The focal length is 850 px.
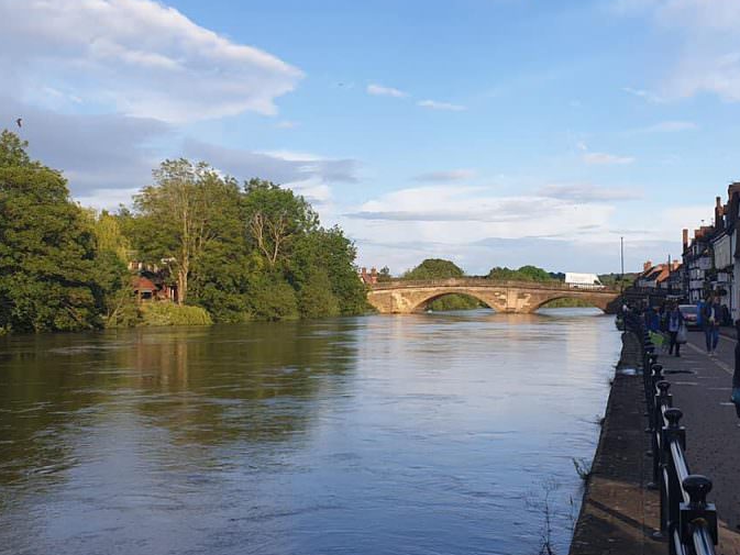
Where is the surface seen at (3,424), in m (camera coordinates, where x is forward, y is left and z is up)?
(15.03, 6.50, -2.62)

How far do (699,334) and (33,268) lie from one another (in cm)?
3767

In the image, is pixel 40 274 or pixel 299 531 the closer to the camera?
pixel 299 531

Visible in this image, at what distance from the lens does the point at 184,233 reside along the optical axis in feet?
234

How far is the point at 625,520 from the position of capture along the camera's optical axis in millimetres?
6814

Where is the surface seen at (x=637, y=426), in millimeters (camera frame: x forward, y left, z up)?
(11300, -3543, -1983)

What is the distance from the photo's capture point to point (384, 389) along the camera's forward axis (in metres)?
20.8

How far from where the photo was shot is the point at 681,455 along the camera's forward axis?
483 centimetres

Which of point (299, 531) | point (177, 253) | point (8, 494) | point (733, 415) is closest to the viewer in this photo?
point (299, 531)

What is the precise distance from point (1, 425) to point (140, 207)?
58.9 meters

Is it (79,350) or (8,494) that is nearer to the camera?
(8,494)

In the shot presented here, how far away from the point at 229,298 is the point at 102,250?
54.1 feet

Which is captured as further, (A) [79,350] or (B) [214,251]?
(B) [214,251]

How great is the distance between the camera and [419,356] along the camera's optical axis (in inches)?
1293

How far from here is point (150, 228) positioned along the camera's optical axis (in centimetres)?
7095

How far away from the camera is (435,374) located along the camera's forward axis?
2508 centimetres

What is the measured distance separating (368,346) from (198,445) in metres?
26.6

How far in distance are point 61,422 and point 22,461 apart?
3.66 meters

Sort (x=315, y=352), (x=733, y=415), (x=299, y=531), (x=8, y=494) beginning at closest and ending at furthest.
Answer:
1. (x=299, y=531)
2. (x=8, y=494)
3. (x=733, y=415)
4. (x=315, y=352)

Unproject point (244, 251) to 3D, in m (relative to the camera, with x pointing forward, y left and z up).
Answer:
(78.27, 11.58, 2.44)

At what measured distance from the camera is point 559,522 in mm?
8539

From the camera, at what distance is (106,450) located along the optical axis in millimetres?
12522

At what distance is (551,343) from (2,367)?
25621mm
